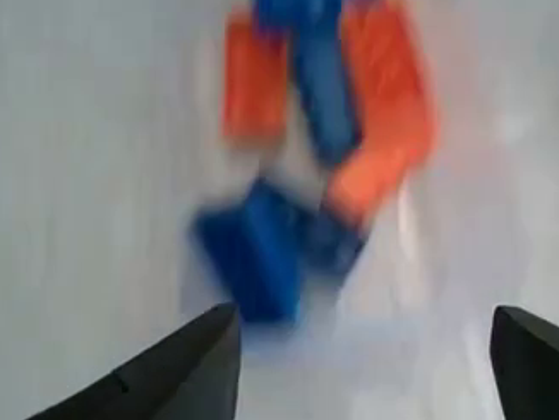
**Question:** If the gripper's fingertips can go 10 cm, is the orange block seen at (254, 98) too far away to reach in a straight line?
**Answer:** Yes

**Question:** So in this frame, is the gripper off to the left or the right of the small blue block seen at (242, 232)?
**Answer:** Right

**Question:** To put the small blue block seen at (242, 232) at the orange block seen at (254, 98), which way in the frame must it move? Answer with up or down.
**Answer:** Up

